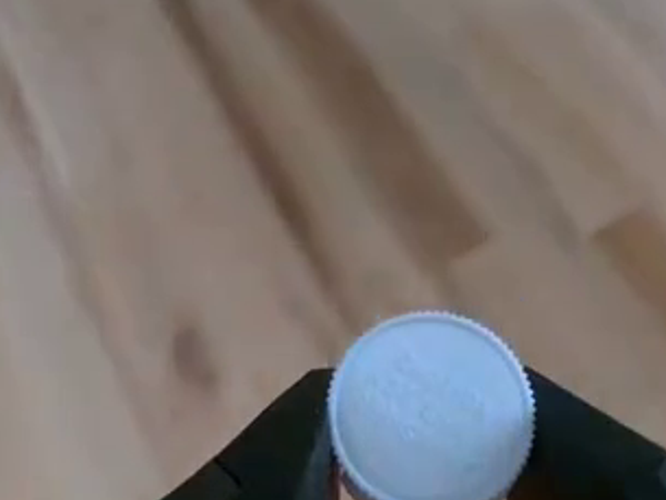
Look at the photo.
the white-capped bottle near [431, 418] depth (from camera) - 8.7 cm
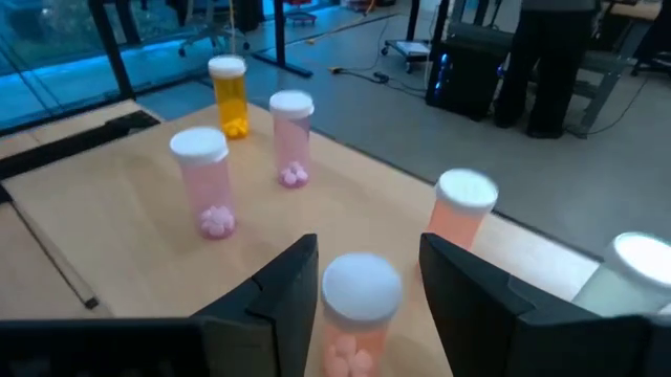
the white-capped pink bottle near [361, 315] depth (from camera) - 10.0 cm
